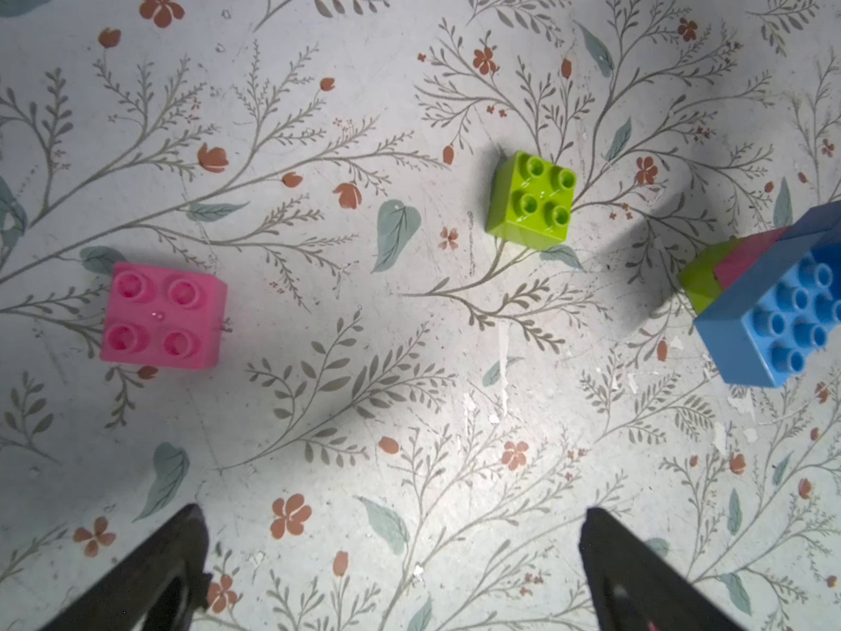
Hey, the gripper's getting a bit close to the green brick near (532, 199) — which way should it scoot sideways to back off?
Left
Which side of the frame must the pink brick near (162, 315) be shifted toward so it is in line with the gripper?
Right
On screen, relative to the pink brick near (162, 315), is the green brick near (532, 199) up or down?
Up
